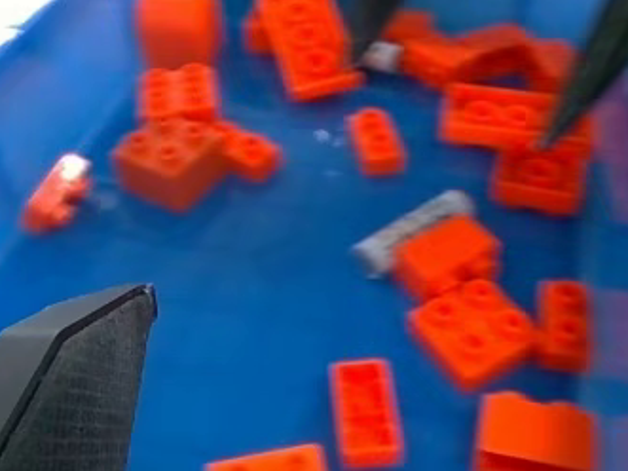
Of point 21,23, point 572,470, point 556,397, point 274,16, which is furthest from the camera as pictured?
point 274,16

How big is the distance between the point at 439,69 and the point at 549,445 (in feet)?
0.614

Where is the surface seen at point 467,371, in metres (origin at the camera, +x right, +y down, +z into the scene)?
(0.045, 0.040, 0.218)

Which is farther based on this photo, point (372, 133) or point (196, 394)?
point (372, 133)

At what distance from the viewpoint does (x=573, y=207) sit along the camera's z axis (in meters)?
0.270

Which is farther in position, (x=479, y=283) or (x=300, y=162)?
(x=300, y=162)

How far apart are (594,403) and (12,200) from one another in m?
0.210

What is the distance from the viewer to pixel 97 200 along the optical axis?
0.955 feet

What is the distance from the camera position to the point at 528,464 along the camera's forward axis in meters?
0.194

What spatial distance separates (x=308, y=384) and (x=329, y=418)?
0.046 ft

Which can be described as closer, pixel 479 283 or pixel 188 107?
pixel 479 283

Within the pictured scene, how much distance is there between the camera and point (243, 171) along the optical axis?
296 mm

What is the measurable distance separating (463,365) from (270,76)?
18.3 centimetres

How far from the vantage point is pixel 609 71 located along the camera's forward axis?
236 millimetres

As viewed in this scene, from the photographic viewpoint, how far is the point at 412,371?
22.9cm

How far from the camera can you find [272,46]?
359 mm

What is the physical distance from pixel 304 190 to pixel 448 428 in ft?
0.379

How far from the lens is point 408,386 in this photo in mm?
225

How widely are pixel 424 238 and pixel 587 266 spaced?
5.6 cm

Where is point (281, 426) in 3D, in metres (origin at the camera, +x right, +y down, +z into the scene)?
(-0.010, 0.056, 0.217)

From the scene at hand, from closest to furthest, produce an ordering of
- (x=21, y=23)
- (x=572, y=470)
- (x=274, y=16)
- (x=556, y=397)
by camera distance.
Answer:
(x=572, y=470) < (x=556, y=397) < (x=21, y=23) < (x=274, y=16)

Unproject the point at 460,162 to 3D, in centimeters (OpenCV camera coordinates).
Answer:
(5.8, -2.9, 29.8)

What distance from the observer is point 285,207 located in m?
0.286
